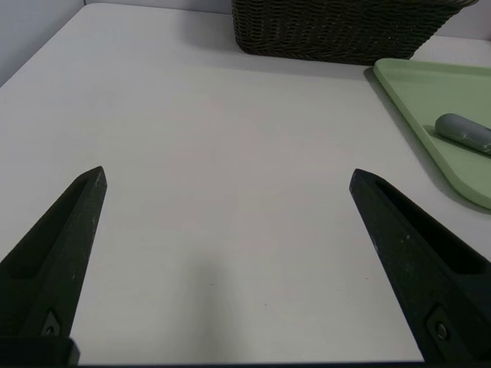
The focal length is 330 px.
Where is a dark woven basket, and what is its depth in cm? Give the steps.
Position in the image: (338, 31)
Endpoints: (234, 32), (434, 32)
Apparent size = 434 - 234 = 200 px
Real size: about 24.2 cm
Depth = focal length * real size / apparent size = 330 * 24.2 / 200 = 39.9 cm
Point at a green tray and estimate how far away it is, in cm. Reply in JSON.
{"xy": [467, 97], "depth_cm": 39.0}
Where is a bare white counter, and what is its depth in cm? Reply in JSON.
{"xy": [194, 154], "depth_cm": 28.2}
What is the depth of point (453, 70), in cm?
43.3
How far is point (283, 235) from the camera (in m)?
0.23
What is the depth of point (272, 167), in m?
0.28
